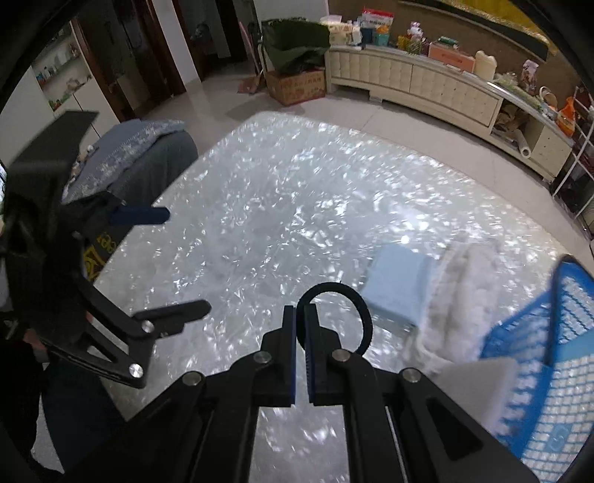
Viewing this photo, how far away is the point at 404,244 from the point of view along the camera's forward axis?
0.760 ft

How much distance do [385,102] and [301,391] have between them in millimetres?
1573

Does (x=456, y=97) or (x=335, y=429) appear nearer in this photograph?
(x=335, y=429)

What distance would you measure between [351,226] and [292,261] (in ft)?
0.255

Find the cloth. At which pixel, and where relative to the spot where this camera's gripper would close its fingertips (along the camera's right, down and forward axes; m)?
(399, 286), offset (0.094, -0.005, 0.072)

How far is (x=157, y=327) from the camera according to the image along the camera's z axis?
0.096m

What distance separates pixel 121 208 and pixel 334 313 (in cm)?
20.6

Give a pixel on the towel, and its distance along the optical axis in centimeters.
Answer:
(456, 293), 17.1 centimeters

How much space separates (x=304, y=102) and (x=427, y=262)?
4.711 feet

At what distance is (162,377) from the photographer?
0.619 ft

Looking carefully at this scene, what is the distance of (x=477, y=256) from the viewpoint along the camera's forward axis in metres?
0.186

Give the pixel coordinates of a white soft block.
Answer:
(479,389)

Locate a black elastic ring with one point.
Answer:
(366, 316)

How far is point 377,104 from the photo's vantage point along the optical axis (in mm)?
1158

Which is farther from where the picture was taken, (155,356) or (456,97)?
(456,97)

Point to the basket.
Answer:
(557, 389)

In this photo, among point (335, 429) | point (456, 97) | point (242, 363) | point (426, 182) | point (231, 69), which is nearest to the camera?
point (242, 363)

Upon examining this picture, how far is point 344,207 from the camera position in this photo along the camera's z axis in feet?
0.867

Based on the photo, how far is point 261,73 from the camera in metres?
1.383

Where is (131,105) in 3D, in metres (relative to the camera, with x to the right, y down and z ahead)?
(-2.346, -2.060, 2.007)

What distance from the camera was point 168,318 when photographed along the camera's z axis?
0.335 feet

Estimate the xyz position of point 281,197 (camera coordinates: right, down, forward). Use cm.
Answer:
(-2.2, -7.0, 28.4)
